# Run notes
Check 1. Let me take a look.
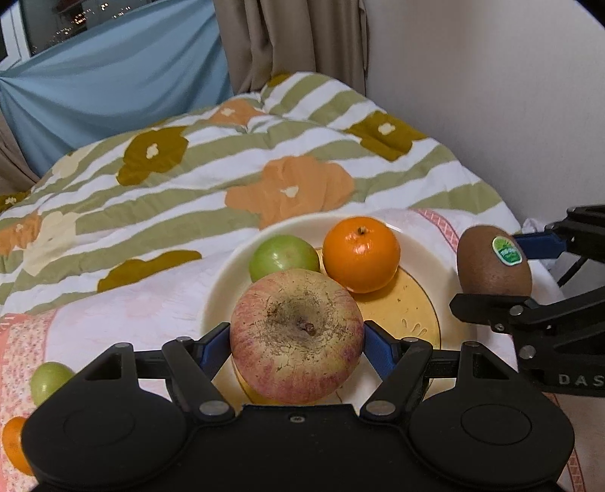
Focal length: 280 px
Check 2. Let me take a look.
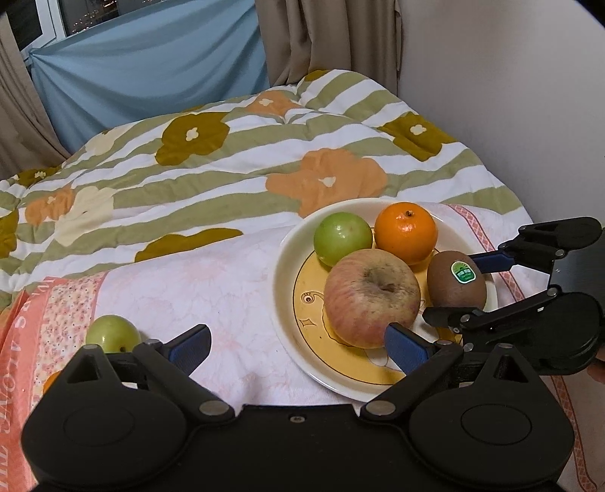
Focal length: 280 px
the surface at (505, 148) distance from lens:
711 millimetres
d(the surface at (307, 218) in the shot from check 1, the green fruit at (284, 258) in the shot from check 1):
59 millimetres
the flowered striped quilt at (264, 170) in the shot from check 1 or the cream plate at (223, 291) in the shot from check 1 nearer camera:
the cream plate
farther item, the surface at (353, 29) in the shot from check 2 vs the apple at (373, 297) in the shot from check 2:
the surface at (353, 29) in the shot from check 2
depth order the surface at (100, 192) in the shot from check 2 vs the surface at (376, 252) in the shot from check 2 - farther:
the surface at (100, 192) in the shot from check 2
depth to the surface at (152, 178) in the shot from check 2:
712 millimetres
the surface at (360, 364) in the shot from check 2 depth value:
212 millimetres
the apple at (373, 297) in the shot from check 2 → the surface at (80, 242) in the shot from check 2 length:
793 millimetres
